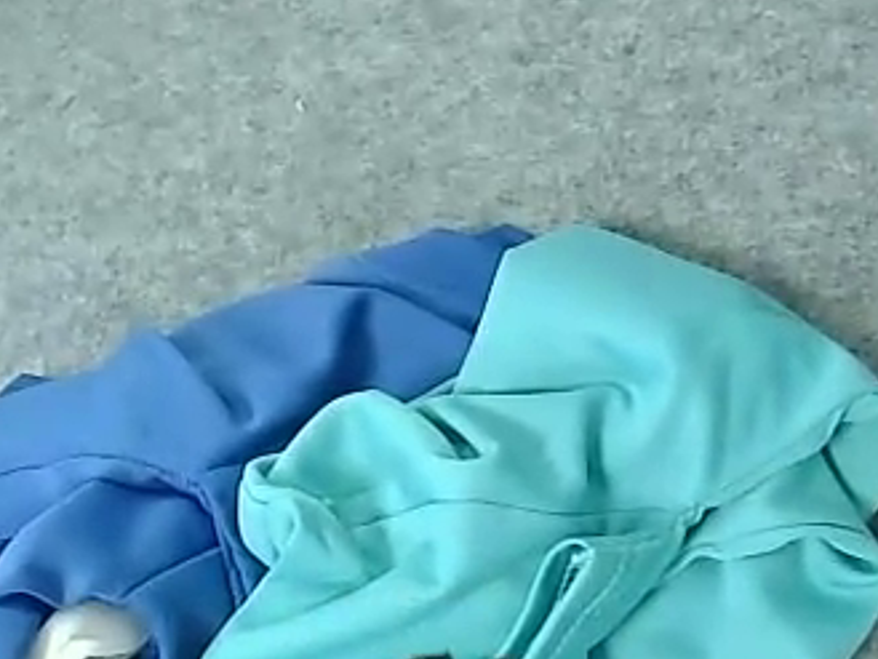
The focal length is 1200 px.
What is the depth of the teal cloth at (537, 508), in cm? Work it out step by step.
Real size ≈ 15.7 cm
Opposite edges: (240, 497), (867, 522)
Size in pixels = √((867 - 240)² + (522 - 497)²) = 627 px
Depth = focal length · real size / size in pixels = 1200 · 15.7 / 627 = 30.0 cm
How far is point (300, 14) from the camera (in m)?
0.442
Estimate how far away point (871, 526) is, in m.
0.329
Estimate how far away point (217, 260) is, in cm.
42.6
